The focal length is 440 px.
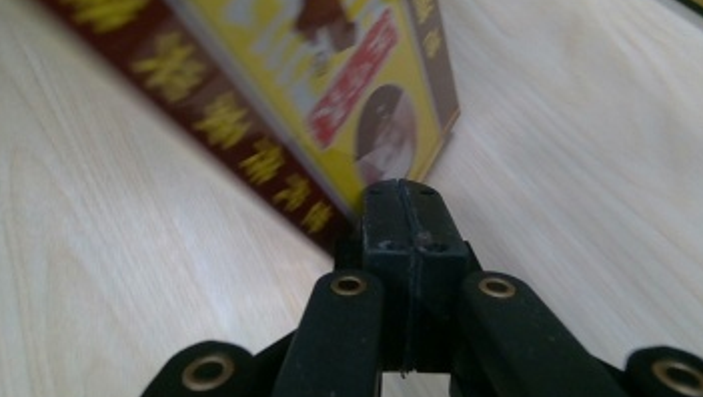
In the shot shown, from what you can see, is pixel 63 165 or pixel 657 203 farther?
pixel 63 165

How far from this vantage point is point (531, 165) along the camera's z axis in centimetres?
12.8

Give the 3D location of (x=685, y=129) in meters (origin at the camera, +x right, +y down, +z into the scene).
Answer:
(0.099, -0.020, 0.126)

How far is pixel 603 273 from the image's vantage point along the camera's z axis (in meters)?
0.117

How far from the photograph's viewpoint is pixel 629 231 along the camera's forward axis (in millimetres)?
120

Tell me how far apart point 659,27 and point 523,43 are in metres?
0.043

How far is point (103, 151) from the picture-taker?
0.147 metres

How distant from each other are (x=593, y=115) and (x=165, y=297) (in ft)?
0.459

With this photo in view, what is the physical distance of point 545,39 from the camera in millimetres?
140

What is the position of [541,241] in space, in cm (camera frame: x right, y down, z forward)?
(5.3, 1.2, 12.2)

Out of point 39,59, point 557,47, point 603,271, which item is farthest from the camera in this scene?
point 39,59

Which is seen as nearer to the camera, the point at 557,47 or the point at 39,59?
the point at 557,47

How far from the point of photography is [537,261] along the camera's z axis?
0.120 metres

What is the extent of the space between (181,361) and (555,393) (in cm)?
4.3

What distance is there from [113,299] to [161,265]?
1.7 centimetres

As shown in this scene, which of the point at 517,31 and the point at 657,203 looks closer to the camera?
the point at 657,203

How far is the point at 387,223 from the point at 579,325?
69mm

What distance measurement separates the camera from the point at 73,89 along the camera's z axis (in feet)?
0.513

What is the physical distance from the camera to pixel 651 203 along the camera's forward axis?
12.1 centimetres

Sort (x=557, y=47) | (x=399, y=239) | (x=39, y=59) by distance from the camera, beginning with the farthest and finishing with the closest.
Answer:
(x=39, y=59) > (x=557, y=47) > (x=399, y=239)

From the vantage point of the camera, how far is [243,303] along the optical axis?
0.126m

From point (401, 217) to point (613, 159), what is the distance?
8.1 centimetres

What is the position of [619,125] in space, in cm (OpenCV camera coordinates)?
(8.1, -2.2, 12.9)
